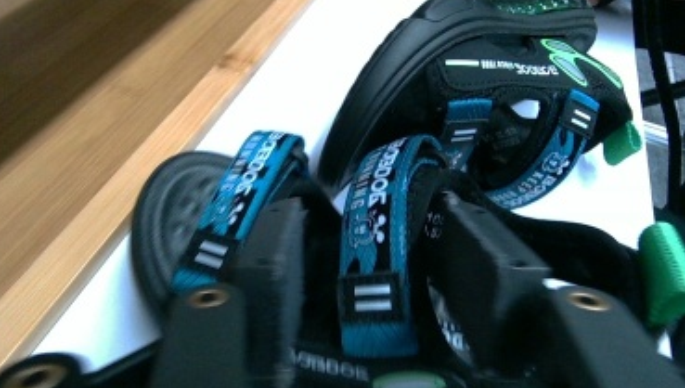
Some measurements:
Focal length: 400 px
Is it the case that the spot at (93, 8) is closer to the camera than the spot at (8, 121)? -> No
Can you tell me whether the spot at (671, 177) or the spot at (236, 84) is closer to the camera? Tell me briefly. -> The nearer one is the spot at (236, 84).
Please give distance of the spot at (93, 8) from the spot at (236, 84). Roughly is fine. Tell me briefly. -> 13 cm
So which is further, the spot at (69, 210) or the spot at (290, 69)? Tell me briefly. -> I'd go with the spot at (290, 69).
